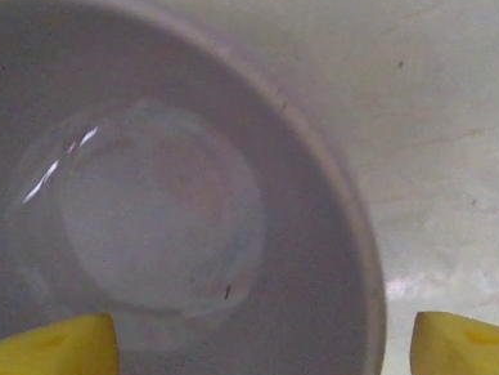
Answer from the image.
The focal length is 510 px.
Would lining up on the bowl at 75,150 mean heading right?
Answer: No.
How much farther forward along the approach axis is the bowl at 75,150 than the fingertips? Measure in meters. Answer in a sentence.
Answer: The approach depth from the fingertips to the bowl at 75,150 is about 0.064 meters.
